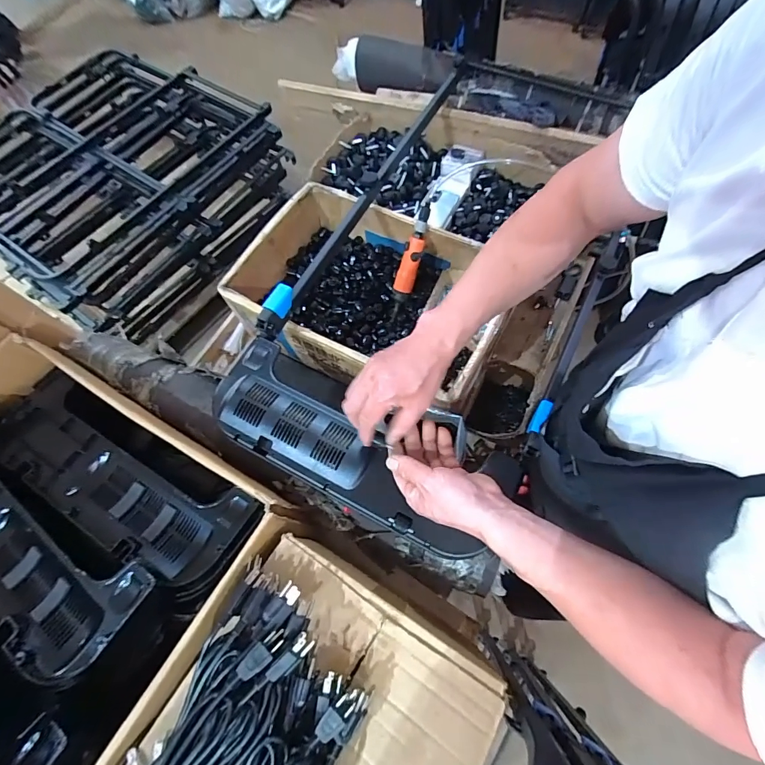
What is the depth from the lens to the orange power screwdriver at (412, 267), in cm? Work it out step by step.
Edges: (430, 200), (393, 320)
Actual size parallel to the image plane ≈ 27.1 cm
Size in the image = √((430 − 393)² + (320 − 200)²) = 126 px
Focal length ≈ 400 px
Depth = focal length × actual size / size in the image = 400 × 27.1 / 126 = 86.0 cm
